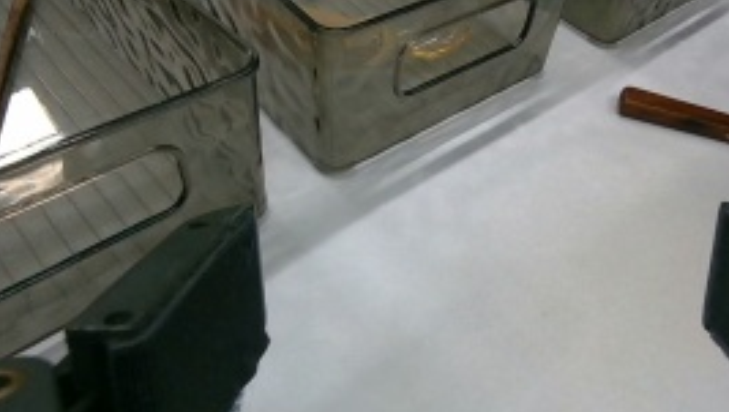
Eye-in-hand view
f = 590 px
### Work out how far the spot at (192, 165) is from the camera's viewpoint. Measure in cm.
20.4 cm

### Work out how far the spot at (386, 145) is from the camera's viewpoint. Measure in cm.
27.5 cm

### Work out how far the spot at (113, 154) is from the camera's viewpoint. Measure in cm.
18.0 cm

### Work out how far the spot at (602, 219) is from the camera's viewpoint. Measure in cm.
25.7 cm

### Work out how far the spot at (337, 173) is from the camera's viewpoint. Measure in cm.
27.0 cm

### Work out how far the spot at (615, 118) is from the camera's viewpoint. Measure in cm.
30.3 cm

